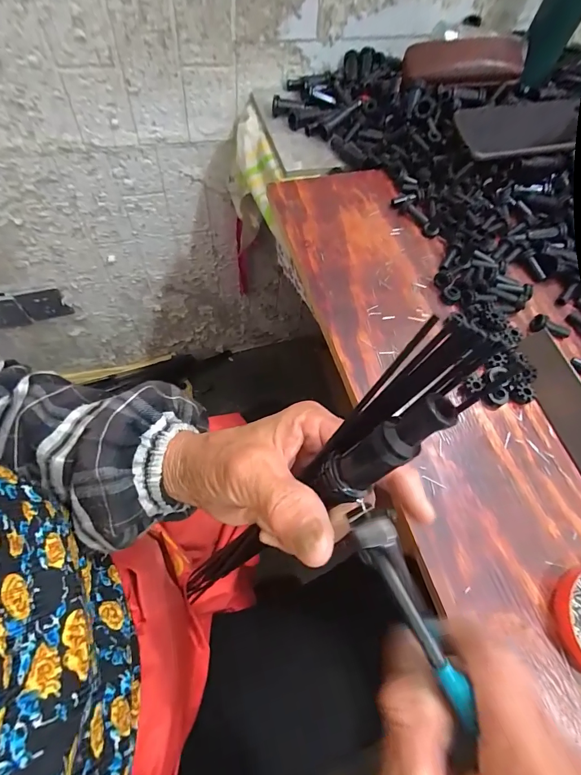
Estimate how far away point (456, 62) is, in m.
0.476
